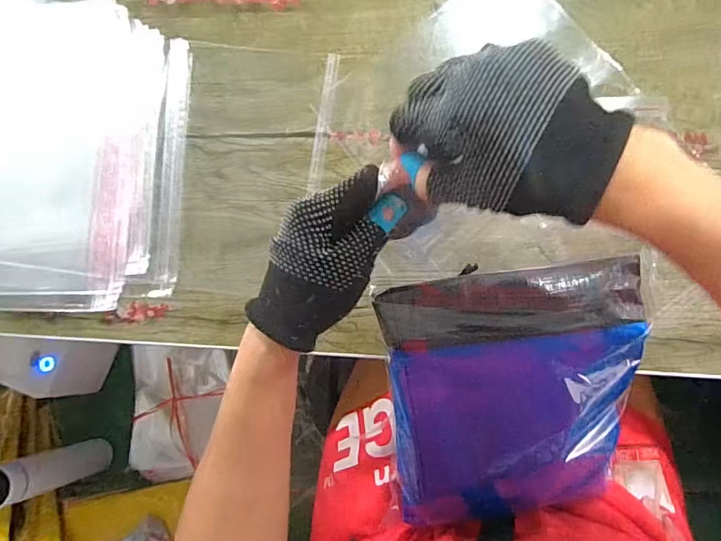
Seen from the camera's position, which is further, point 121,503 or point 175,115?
point 121,503

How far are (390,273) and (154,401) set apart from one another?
2.168 feet

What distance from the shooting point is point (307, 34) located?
51.8 cm

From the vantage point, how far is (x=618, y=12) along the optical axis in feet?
1.54

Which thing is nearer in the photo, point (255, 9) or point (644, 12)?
point (644, 12)

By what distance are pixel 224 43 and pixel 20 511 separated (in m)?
0.78

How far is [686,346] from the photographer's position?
40.7 cm

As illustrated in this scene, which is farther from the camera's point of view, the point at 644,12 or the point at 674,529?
the point at 644,12

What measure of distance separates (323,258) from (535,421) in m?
0.22

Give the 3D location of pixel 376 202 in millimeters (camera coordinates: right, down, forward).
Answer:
(11, -41, 300)

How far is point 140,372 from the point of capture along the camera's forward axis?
92.8cm

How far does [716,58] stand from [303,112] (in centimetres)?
40.6

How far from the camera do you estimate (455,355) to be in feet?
1.18

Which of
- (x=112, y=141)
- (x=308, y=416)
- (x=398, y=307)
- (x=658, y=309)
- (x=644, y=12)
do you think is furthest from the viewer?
(x=308, y=416)

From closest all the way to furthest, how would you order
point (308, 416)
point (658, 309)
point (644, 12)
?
point (658, 309) < point (644, 12) < point (308, 416)

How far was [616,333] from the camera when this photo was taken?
32.4 cm

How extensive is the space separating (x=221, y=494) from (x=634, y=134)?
0.31m

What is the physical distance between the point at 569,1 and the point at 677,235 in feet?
1.19

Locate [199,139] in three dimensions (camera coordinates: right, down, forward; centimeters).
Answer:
(-16.3, -13.2, 51.5)

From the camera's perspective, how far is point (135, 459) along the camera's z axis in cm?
87.3

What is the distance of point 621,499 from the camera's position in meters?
0.44

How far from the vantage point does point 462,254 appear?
0.45m

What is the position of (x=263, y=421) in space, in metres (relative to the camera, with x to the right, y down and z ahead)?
(-0.063, 0.100, 0.318)
